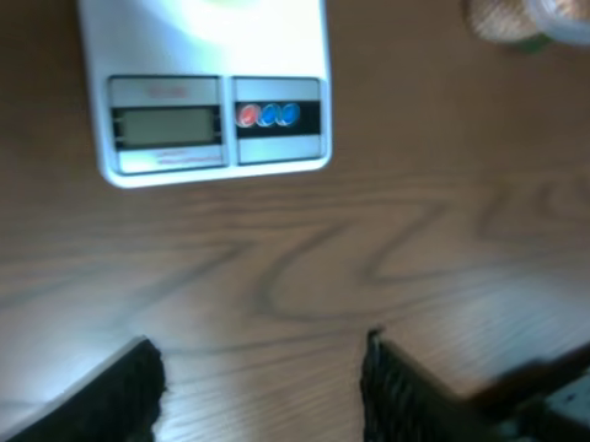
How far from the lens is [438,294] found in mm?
371

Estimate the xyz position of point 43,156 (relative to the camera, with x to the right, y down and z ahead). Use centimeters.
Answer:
(-14.1, -3.6, 21.3)

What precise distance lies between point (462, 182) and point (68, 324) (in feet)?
1.12

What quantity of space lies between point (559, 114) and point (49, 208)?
49.4 cm

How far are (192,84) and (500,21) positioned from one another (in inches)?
10.85

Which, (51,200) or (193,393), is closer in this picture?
(51,200)

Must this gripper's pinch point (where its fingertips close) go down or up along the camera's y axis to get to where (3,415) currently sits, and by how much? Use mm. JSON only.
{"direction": "down", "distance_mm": 75}

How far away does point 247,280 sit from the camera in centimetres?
27.8

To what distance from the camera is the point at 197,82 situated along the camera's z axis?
233 millimetres

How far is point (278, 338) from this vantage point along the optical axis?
0.29 metres

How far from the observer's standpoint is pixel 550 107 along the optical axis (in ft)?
1.44

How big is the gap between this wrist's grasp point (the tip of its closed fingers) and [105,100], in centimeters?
17.9

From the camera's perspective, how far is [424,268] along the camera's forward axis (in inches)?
14.20

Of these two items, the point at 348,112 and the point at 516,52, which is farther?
the point at 516,52

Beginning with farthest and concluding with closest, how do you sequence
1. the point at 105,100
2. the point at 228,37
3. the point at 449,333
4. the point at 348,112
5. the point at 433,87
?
the point at 449,333 > the point at 433,87 > the point at 348,112 > the point at 228,37 > the point at 105,100

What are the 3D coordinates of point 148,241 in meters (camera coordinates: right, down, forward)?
(-0.092, 0.013, 0.244)

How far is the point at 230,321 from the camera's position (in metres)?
0.27

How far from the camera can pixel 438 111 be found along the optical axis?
0.36 metres

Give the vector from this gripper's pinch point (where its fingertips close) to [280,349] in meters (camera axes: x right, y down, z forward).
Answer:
(-0.003, 0.061, 0.199)

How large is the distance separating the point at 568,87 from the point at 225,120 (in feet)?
1.33

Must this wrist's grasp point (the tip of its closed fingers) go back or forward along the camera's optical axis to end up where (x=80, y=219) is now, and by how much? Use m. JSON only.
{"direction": "forward", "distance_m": 0.129}

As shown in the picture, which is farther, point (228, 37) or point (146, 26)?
point (228, 37)

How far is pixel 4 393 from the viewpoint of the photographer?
20.9cm

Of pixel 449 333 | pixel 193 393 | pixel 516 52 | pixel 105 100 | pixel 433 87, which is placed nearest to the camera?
pixel 105 100

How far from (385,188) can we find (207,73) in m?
0.17

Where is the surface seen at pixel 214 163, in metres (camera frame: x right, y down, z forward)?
(-0.051, -0.036, 0.246)

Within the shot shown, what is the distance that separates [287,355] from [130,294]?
124 mm
